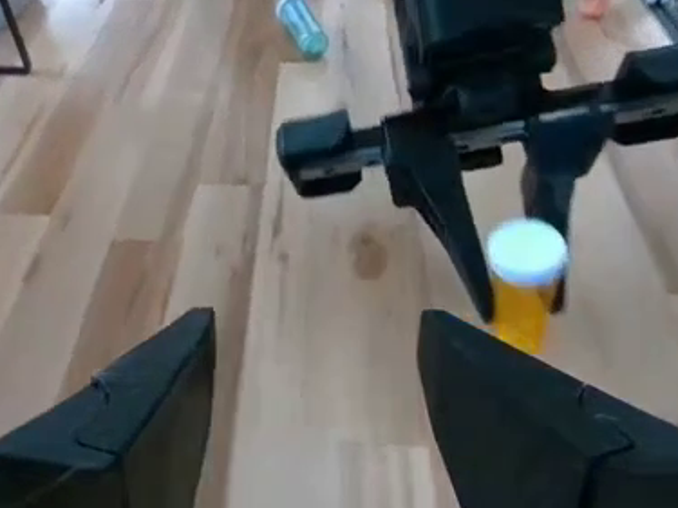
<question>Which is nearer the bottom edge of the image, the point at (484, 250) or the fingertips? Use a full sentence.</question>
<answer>The fingertips are closer to the bottom edge than the point at (484, 250).</answer>
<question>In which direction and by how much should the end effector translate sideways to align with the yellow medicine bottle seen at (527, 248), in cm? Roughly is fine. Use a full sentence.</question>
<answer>Centering the tool tip on the yellow medicine bottle seen at (527, 248) calls for a sideways translation of 9 centimetres to the right.</answer>
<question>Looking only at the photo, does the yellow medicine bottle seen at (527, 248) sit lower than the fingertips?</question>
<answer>No.</answer>
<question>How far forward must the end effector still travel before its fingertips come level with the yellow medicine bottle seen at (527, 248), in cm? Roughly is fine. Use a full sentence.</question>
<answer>Looking down the gripper's axis, the fingertips are behind the yellow medicine bottle seen at (527, 248) by 12 centimetres.</answer>
